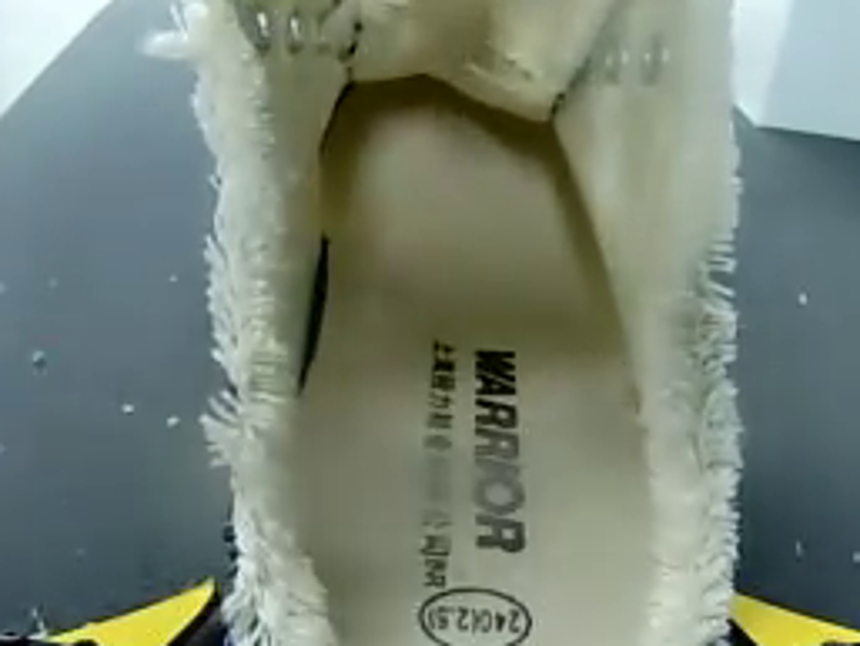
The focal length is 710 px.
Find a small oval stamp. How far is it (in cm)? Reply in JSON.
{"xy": [473, 617], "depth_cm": 10.1}
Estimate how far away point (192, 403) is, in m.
0.160
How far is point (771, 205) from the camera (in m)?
0.259
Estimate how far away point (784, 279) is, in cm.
22.1
